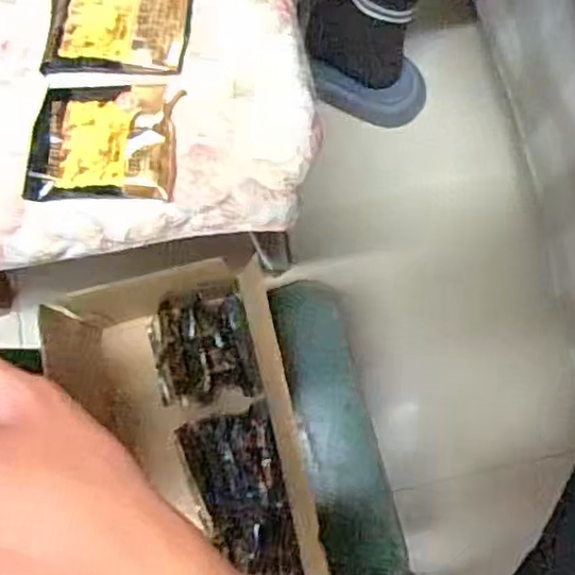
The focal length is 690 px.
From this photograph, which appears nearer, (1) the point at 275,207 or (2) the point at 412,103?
(1) the point at 275,207

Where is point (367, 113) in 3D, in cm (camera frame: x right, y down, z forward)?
(10.9, -23.4, 89.6)

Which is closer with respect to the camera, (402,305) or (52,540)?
(52,540)

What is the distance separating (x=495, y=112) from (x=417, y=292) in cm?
27.5

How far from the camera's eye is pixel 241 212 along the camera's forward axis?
0.433 meters

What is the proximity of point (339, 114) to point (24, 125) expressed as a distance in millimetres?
523

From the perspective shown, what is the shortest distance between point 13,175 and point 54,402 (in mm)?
198

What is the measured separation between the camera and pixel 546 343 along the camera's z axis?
864mm

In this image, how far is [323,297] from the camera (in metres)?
0.651

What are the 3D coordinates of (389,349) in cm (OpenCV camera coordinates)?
(13.1, 7.3, 87.1)

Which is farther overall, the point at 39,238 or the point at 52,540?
the point at 39,238

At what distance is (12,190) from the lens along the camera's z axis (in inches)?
17.00

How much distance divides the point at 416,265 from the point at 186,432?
448 millimetres

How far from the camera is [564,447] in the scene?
0.830m

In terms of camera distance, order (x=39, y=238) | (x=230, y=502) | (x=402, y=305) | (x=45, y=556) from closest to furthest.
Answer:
(x=45, y=556), (x=39, y=238), (x=230, y=502), (x=402, y=305)

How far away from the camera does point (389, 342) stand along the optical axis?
874 millimetres

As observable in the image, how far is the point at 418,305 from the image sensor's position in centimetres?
87.9

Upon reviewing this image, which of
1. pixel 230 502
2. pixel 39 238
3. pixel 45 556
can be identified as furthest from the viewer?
pixel 230 502

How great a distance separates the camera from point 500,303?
88.1 centimetres

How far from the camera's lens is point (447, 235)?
902 mm

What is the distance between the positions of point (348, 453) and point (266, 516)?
4.32 inches

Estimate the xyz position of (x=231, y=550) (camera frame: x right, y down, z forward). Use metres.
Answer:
(-0.038, 0.186, 0.527)

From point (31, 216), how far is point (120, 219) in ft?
0.176
